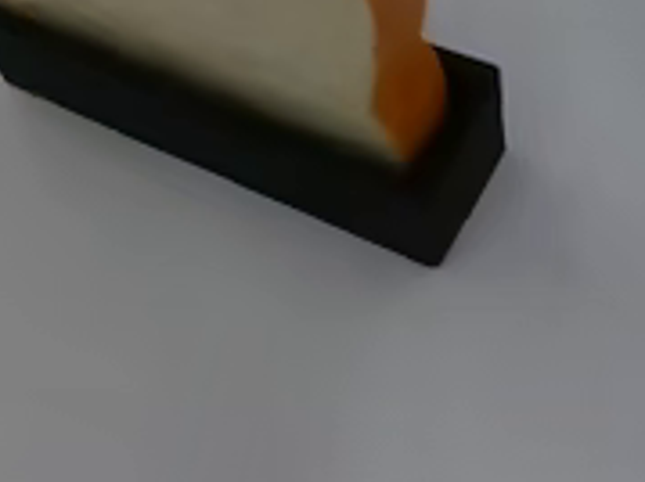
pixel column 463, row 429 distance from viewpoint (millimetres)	213
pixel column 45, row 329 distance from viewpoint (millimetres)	238
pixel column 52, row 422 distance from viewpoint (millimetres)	229
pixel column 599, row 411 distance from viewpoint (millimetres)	215
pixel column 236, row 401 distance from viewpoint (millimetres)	223
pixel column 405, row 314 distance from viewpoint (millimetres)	225
